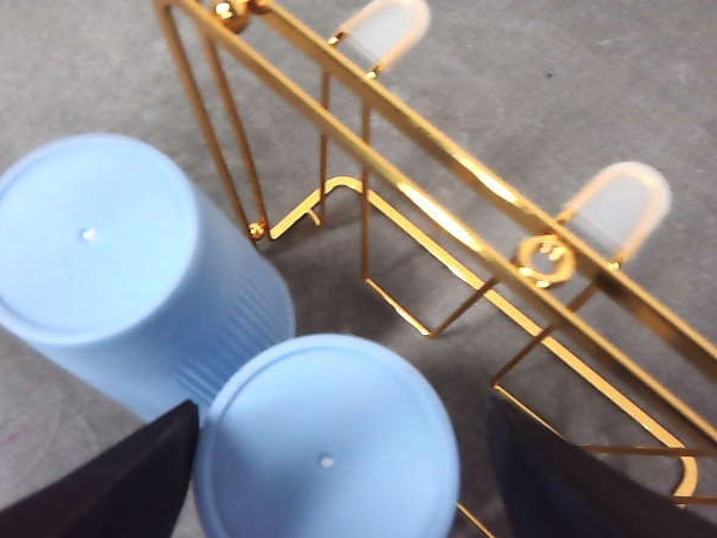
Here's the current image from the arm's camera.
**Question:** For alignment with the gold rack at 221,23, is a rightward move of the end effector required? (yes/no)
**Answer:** No.

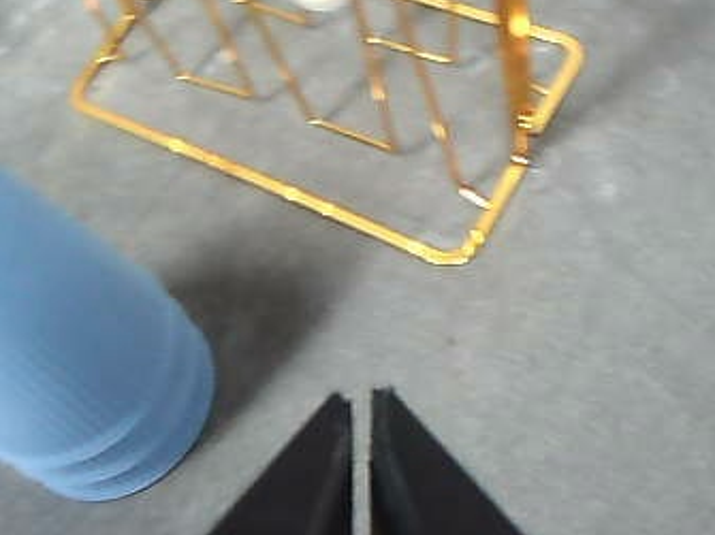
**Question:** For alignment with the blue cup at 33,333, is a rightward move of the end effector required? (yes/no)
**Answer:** No.

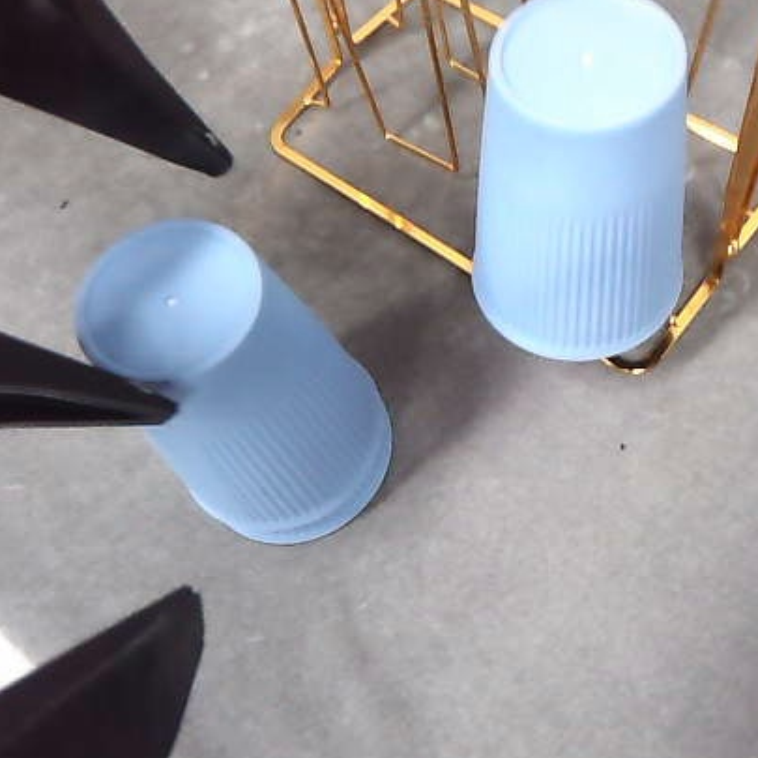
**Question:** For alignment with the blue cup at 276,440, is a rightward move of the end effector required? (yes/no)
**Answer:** No.

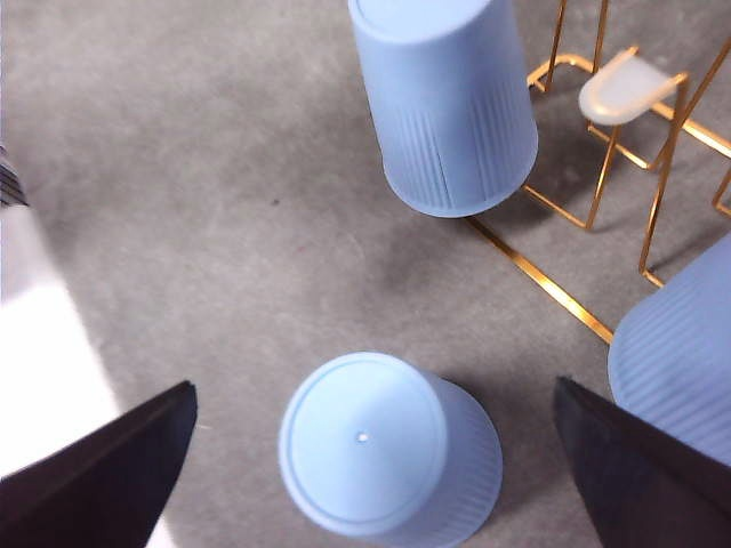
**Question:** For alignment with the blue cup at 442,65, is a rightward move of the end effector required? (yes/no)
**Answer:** Yes.

